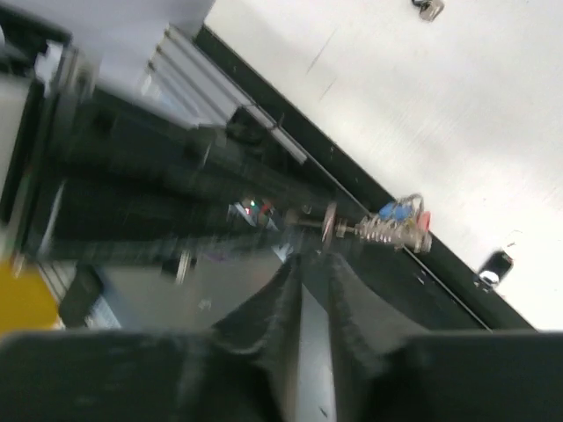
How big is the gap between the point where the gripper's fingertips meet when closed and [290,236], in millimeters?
18

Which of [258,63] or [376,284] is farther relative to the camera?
[258,63]

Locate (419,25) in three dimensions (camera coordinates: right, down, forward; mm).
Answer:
(156, -210, 417)

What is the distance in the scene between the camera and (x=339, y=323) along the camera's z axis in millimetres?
83

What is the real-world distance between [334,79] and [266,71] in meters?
0.106

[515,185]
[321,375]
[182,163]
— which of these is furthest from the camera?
[321,375]

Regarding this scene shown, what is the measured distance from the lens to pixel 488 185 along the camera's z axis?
1.237 ft

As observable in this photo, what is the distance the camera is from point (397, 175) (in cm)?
43.0

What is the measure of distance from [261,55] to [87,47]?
0.272 m

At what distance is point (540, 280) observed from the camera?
0.351 meters

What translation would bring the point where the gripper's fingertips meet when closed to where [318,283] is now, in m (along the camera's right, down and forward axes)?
(0.036, 0.074, 0.335)

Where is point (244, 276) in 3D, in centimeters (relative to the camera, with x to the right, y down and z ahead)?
(-5.2, 9.4, 55.3)

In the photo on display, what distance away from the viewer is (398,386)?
1.52 inches

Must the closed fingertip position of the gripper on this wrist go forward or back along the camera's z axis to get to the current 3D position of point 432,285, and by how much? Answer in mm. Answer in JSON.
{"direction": "forward", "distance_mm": 262}

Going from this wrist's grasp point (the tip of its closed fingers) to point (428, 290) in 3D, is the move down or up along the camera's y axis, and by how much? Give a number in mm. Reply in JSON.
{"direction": "down", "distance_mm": 71}

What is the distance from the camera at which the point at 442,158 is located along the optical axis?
1.321ft

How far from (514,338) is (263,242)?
0.448 ft

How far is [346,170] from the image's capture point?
0.473 meters

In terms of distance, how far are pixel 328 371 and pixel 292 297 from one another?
1.388 feet

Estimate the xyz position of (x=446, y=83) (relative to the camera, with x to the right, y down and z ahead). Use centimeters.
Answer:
(18.1, -14.0, 40.1)

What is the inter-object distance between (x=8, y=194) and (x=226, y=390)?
12.5cm

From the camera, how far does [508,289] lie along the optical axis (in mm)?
367

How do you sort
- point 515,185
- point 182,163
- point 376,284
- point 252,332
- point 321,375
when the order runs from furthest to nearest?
1. point 321,375
2. point 376,284
3. point 515,185
4. point 182,163
5. point 252,332

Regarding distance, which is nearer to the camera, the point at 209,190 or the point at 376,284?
the point at 209,190

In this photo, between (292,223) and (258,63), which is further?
(258,63)

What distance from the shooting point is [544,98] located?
1.147 feet

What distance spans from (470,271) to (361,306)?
35.5cm
